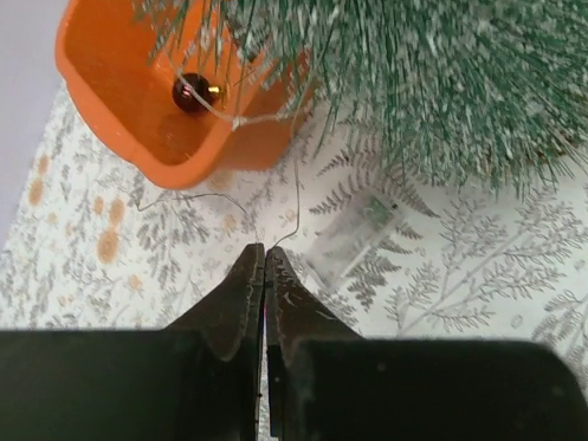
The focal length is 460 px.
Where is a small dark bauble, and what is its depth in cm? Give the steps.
Pixel: (186, 101)
Endpoints: (183, 75), (201, 111)
Size in pixels = sqrt((201 - 183)**2 + (111 - 75)**2) = 40 px
Real size ~ 3.7 cm
Distance from the camera = focal length * real size / size in pixels = 460 * 3.7 / 40 = 42.5 cm
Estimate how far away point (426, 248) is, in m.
0.31
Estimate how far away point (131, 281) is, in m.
0.49
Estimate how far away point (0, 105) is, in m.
0.61
